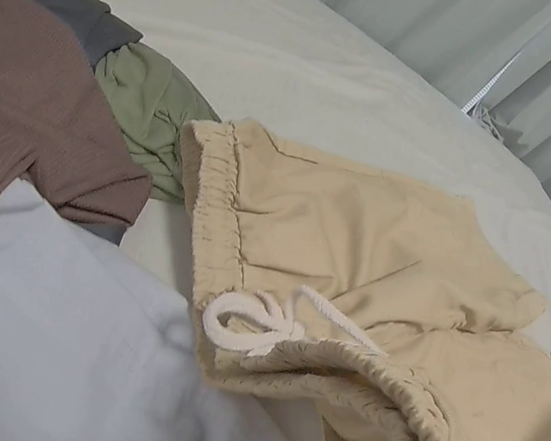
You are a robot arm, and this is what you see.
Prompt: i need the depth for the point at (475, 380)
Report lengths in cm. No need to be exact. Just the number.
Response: 25

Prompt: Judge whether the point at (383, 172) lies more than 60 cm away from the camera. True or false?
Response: False.

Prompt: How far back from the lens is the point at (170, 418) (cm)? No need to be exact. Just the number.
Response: 14

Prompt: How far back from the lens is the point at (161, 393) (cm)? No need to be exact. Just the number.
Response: 15

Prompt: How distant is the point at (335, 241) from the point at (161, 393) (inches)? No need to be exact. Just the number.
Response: 7

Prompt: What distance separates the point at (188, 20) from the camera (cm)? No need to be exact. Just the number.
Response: 44

